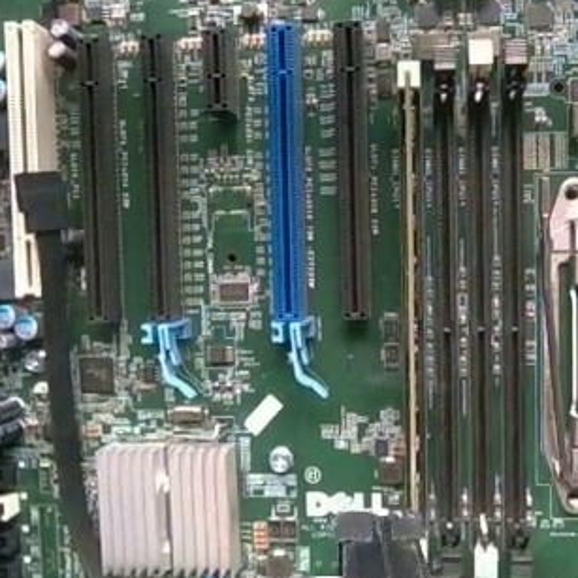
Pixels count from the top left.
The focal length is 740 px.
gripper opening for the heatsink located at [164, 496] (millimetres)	45
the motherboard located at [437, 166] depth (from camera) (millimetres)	225
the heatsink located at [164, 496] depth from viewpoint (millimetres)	237
